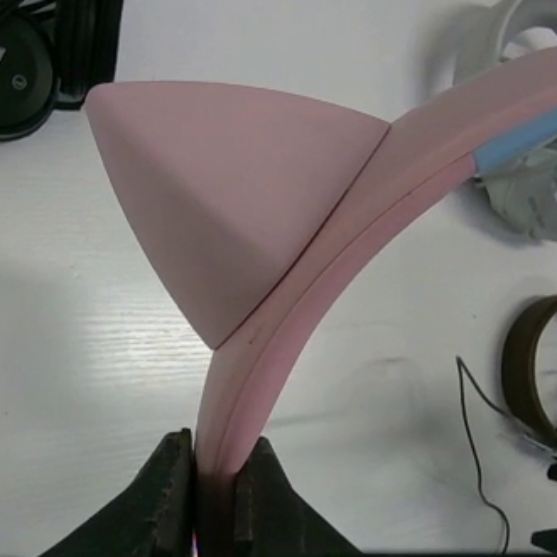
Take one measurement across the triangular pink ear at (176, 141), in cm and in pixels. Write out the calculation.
Real size: about 4.3 cm
Edge pixels: (105, 87), (307, 241)
Apparent size = sqrt((307 - 105)^2 + (241 - 87)^2) = 254 px
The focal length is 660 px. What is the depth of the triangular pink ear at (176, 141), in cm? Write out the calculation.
Depth = focal length * real size / apparent size = 660 * 4.3 / 254 = 11.2 cm
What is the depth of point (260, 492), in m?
0.107
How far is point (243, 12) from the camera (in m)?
0.454
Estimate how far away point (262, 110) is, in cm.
10.8
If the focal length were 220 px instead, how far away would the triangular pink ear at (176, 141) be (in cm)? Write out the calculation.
Depth = focal length * real size / apparent size = 220 * 4.3 / 254 = 3.7 cm
